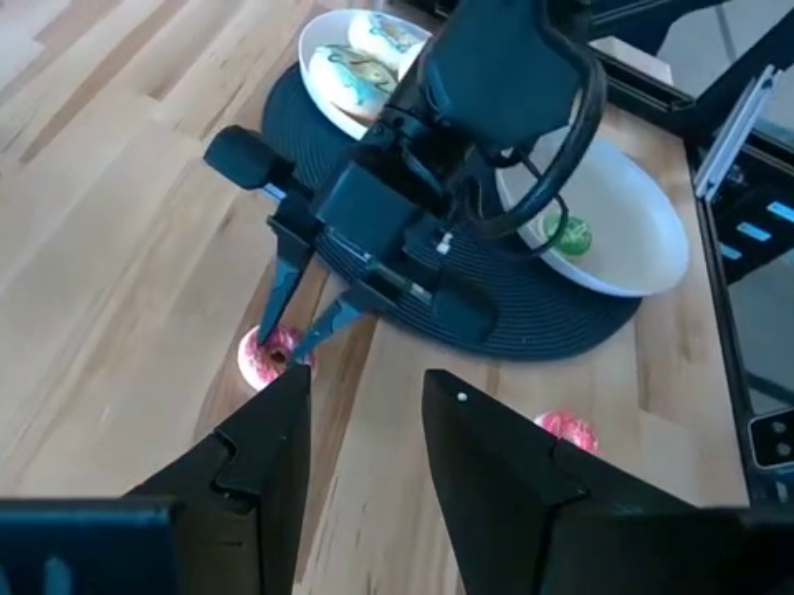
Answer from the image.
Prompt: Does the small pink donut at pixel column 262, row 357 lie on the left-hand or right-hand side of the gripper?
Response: Looks like left.

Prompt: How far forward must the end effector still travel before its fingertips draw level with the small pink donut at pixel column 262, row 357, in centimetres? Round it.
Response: Estimated 21 centimetres.

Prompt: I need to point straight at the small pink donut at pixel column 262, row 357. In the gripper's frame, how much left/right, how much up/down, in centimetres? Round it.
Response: Move the gripper 5 centimetres left and 9 centimetres down.

